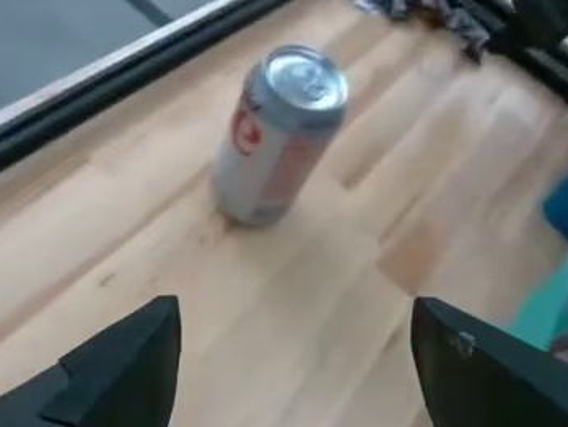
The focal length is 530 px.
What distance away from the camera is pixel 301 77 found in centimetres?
31.5

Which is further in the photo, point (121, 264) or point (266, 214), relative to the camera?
point (266, 214)

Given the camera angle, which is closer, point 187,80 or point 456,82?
point 187,80

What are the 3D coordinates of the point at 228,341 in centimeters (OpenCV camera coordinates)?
(-3.7, 8.4, 34.1)

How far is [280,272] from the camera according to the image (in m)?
0.383

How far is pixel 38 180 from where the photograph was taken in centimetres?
35.7

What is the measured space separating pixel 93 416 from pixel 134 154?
1.169 ft

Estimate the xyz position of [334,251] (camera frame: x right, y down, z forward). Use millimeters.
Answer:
(38, 30, 409)

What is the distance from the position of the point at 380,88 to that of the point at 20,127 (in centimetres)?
33.7

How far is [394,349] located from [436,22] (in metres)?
0.423

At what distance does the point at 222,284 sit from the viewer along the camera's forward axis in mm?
362

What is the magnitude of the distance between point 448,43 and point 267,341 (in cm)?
44.0

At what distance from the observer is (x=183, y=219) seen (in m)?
0.380

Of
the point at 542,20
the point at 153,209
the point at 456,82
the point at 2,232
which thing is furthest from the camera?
the point at 456,82

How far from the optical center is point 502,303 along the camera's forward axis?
1.430ft

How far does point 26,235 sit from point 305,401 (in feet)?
0.690

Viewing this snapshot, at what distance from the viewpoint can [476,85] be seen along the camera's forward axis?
0.595 metres

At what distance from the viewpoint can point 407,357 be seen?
0.379m

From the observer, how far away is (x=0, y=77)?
144.6 cm

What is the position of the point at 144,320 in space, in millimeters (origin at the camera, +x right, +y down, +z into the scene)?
(-24, 18, 88)

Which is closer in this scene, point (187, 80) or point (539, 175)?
point (187, 80)

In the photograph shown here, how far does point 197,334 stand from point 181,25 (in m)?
0.284

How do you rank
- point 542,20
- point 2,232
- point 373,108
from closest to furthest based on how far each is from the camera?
point 2,232 < point 542,20 < point 373,108
